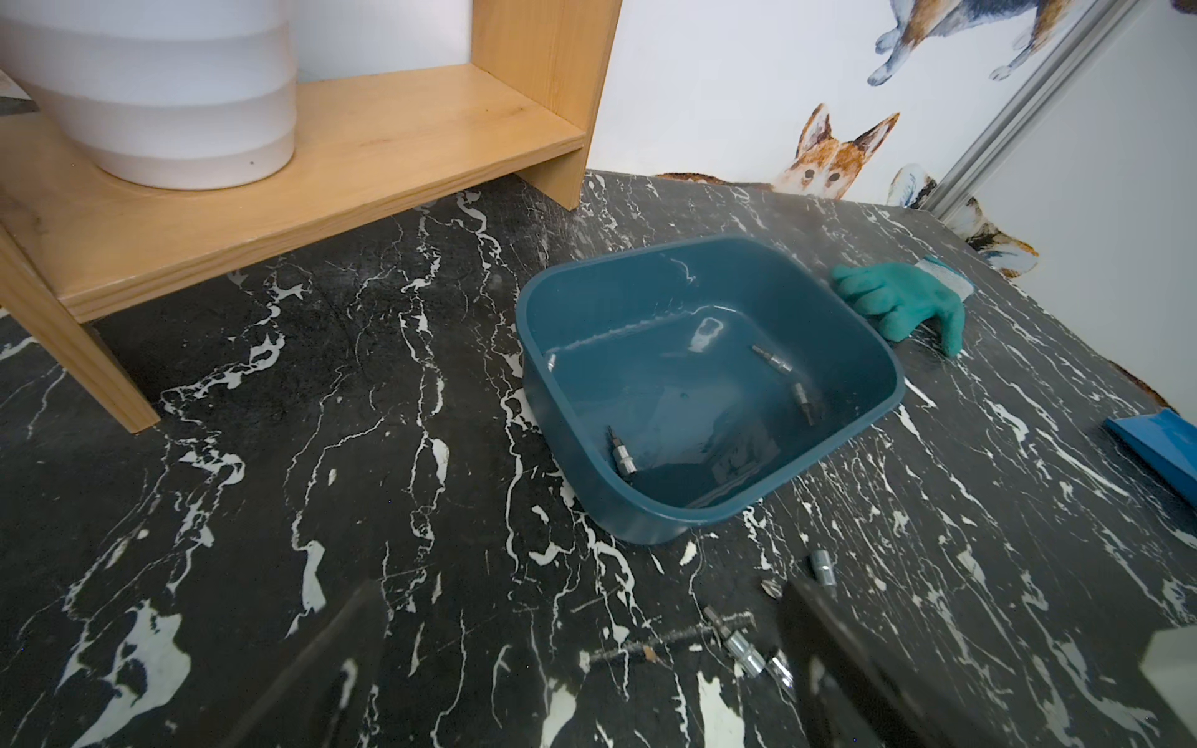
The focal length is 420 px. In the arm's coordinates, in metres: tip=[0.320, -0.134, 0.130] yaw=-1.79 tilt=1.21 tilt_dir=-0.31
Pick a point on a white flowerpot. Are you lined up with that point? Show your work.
White flowerpot: at (164, 81)
Going straight down, the gripper lands at: (519, 681)
Error right in the image ≈ -0.181 m
Error up in the image ≈ 0.170 m
Image right, in the arm's axes = (cos(yaw), sin(yaw)) = (cos(-1.79), sin(-1.79)) = (-0.217, -0.976)
Image up, in the arm's axes = (-sin(yaw), cos(yaw)) = (0.976, -0.217)
Move = error right × image right + error up × image up = -0.181 × (-0.217, -0.976) + 0.170 × (0.976, -0.217) = (0.205, 0.140) m
Goal = tip + move = (0.320, -0.134) + (0.205, 0.140) = (0.525, 0.006) m
Distance to move = √(0.205² + 0.140²) = 0.248 m
Lined up (within 0.02 m)? 0.248 ≥ 0.02, so no
